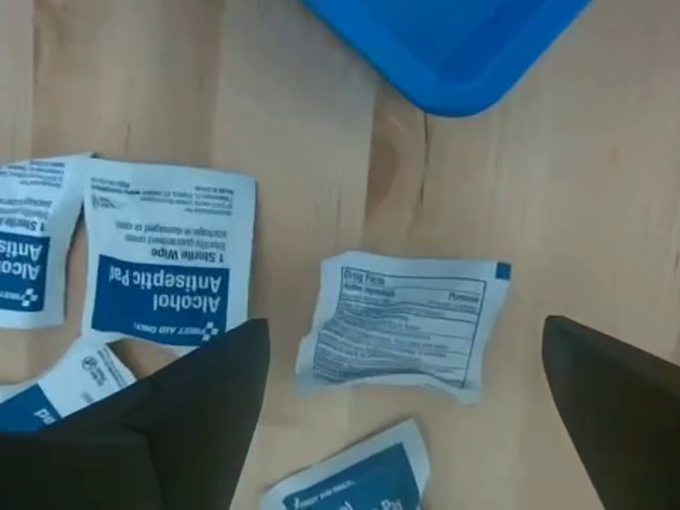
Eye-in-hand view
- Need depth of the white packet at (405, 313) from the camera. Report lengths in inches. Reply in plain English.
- In this image, the depth of the white packet at (405, 313) is roughly 4.8 inches.
